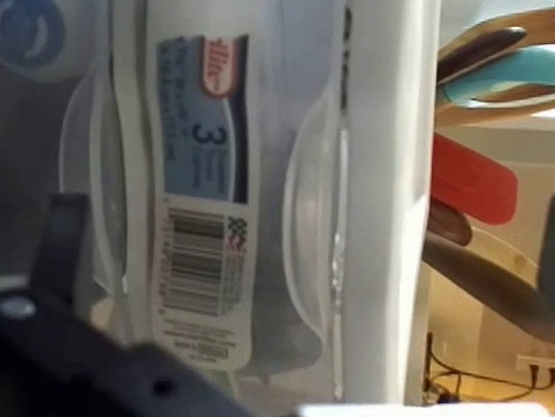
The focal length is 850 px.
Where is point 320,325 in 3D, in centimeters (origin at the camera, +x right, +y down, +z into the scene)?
(0.9, 2.7, 20.3)

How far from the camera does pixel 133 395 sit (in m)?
0.091

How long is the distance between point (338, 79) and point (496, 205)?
453mm

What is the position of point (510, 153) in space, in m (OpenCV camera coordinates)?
(0.434, -0.108, 1.684)

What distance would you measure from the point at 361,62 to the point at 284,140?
23 mm

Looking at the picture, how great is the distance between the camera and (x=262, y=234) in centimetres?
19.4

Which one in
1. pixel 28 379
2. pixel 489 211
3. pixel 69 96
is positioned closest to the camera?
pixel 28 379

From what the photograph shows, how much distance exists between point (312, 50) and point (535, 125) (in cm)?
153.5

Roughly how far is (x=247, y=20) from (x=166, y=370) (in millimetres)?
102

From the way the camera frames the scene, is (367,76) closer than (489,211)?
Yes

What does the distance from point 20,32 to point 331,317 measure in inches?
3.92

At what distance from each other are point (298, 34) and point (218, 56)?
18 mm

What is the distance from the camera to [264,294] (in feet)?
0.657

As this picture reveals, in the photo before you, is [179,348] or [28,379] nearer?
[28,379]

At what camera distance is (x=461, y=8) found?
1.291 metres

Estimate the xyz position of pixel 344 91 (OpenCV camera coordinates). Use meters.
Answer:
(0.014, -0.025, 0.181)

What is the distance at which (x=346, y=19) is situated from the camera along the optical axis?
176mm

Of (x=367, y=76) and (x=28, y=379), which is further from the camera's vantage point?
(x=367, y=76)

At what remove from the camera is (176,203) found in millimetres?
194

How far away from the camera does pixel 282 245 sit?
19.5 centimetres

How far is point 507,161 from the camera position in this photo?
5.564 ft

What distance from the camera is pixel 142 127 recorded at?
7.46 inches

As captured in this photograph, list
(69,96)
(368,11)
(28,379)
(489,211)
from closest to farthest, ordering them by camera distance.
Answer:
(28,379)
(368,11)
(69,96)
(489,211)
